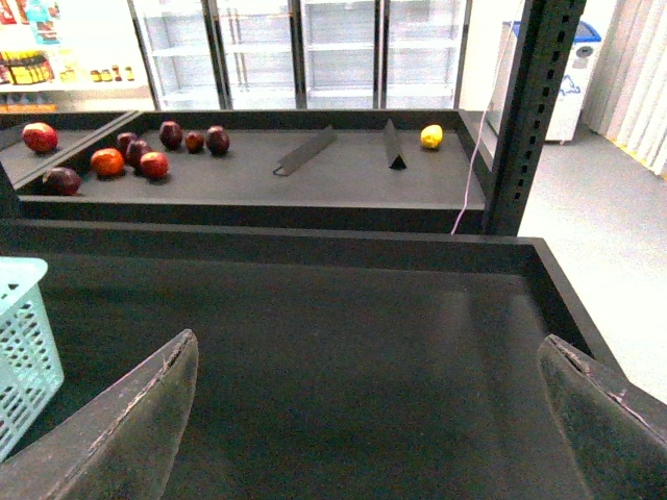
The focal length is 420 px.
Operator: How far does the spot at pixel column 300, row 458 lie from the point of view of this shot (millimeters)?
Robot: 495 millimeters
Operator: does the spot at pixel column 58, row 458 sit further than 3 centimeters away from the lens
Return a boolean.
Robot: True
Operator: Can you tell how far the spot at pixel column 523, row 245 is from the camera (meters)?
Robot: 0.75 meters
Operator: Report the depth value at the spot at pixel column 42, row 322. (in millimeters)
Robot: 520 millimeters
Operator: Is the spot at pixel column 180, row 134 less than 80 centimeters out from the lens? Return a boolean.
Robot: False
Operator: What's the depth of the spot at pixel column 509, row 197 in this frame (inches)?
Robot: 29 inches
